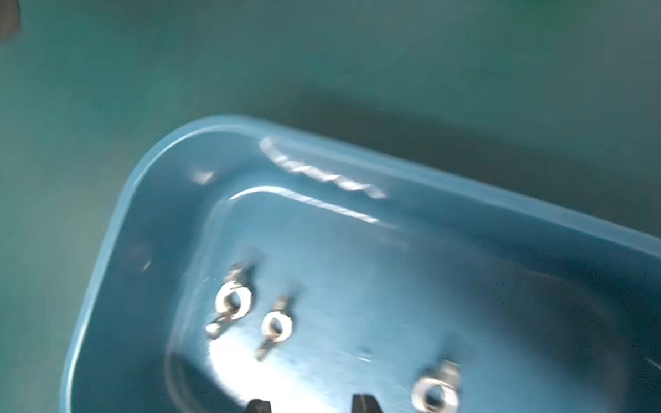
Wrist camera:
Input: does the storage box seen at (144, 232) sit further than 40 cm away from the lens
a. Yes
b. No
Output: b
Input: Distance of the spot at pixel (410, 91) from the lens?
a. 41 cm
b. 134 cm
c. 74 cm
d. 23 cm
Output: d
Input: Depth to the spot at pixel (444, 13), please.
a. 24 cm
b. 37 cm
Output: a
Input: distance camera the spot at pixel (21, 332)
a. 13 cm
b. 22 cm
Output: b
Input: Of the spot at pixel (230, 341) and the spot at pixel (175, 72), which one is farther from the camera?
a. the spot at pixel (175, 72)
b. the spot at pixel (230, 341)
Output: a
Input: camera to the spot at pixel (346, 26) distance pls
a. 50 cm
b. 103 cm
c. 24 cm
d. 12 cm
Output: c
